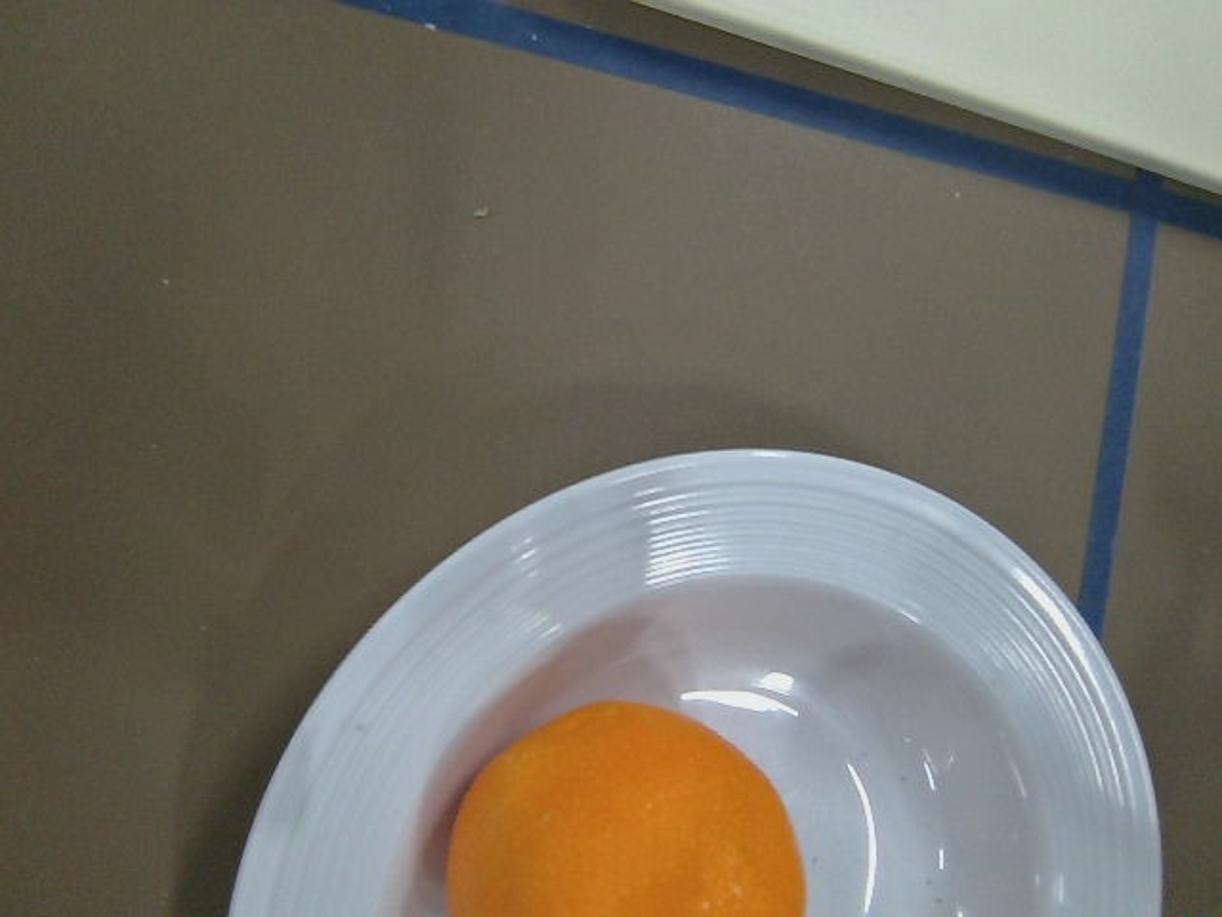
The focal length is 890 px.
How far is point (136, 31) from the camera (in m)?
0.198
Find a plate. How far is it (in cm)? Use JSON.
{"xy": [571, 574], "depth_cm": 19.1}
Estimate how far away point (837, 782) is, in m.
0.233
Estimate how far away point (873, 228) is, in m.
0.242
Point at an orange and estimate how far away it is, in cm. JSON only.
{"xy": [627, 822], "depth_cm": 17.3}
